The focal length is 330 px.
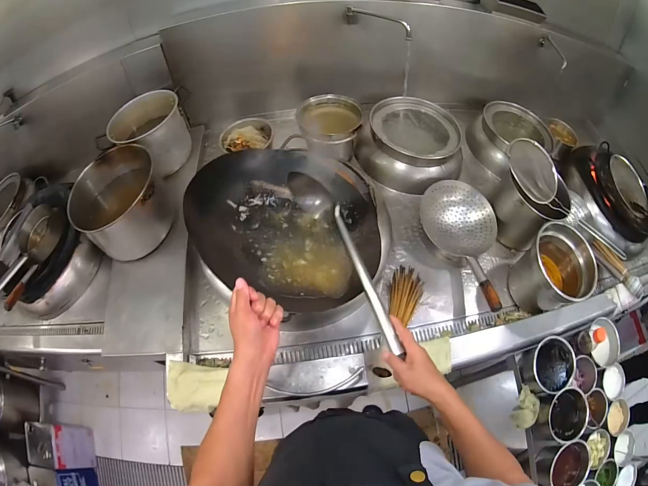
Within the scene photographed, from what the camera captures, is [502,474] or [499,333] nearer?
[502,474]

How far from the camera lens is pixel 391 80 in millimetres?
1350

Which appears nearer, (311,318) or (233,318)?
(233,318)

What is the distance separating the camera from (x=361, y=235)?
0.783m

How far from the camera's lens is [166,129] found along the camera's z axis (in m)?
0.947

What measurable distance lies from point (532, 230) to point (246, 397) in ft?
2.967

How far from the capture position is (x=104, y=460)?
122.5 cm

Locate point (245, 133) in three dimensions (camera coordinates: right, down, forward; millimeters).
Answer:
(-285, -401, 1118)

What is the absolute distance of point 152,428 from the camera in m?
1.369

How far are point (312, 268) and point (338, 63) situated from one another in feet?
3.052

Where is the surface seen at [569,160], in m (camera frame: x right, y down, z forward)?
(1.149, -0.399, 1.160)

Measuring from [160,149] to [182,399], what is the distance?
2.629 feet

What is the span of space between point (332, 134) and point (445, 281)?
59.0 centimetres

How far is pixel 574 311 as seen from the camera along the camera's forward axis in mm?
849

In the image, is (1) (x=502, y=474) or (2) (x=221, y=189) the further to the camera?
(2) (x=221, y=189)

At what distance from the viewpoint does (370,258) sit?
718 mm

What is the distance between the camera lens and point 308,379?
0.722 m

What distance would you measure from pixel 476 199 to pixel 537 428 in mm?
740

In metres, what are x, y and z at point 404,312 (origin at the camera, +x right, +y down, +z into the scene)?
(0.200, 0.172, 0.772)

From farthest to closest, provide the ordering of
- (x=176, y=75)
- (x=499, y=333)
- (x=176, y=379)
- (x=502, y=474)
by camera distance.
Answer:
(x=176, y=75)
(x=499, y=333)
(x=176, y=379)
(x=502, y=474)

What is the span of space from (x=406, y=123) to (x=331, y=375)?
85.9 centimetres

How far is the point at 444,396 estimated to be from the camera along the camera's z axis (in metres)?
0.434

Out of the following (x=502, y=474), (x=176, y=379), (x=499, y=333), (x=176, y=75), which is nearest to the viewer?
(x=502, y=474)
